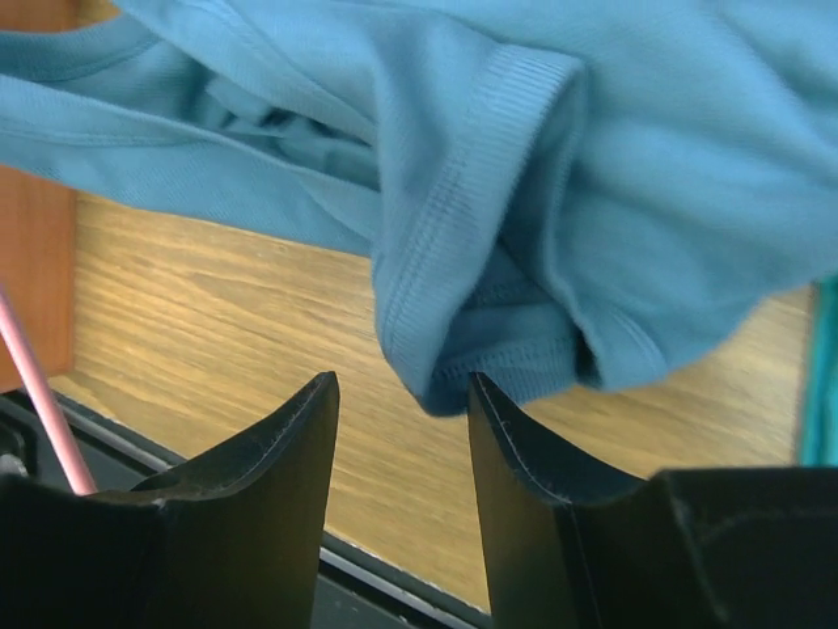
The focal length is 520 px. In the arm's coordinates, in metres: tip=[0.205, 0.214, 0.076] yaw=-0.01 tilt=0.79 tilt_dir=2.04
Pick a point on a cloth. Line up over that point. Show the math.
Cloth: pixel (578, 184)
Spot straight below the gripper: (473, 338)
Gap right in the picture ~ 0.043 m
Gap up in the picture ~ 0.056 m
Picture right, in the arm's axes = (cos(yaw), sin(yaw)) = (cos(-0.01), sin(-0.01)) = (1.000, -0.010)
Picture up, in the arm's axes = (-sin(yaw), cos(yaw)) = (0.010, 1.000)
Move = gap right * picture right + gap up * picture up = 0.043 * (1.000, -0.010) + 0.056 * (0.010, 1.000) = (0.044, 0.056) m
New position = tip + move = (0.205, 0.214) + (0.044, 0.056) = (0.249, 0.270) m
Length of the move = sqrt(0.044**2 + 0.056**2) = 0.071 m
Lined up already (within 0.02 m)? 0.071 >= 0.02, so no
